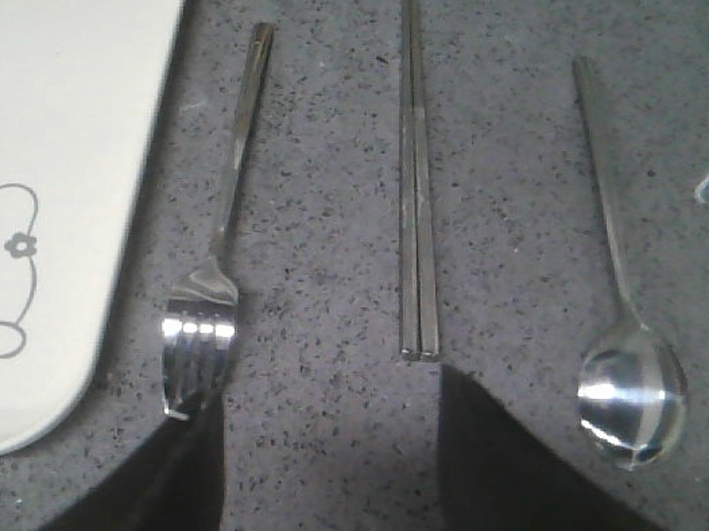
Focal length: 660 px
Operator: Say the depth of the spot at pixel x=139, y=251. A rough figure will do. Tell me briefly.
Robot: Estimated at 10in.
Operator: How far away from the viewer does the spot at pixel x=689, y=260 sit? A rough figure will do. Tell me briefly.
Robot: Close to 10in.
Operator: From where this photo was taken, how far away is the spot at pixel x=489, y=371? A rough figure will do. Answer in a sentence.
Robot: The camera is 9in from the spot at pixel x=489, y=371.
Operator: For the spot at pixel x=534, y=243 and the spot at pixel x=364, y=473, which is farther from the camera? Answer in a sentence.
Robot: The spot at pixel x=534, y=243 is the more distant one.
Operator: the depth at the spot at pixel x=134, y=314? A rough figure will do. Tell me briefly.
Robot: 9in.
Operator: Estimate the real-world distance between the spot at pixel x=134, y=314 and the spot at pixel x=489, y=371. A rough figure will do. Answer in a sentence.
Robot: That's roughly 5in.
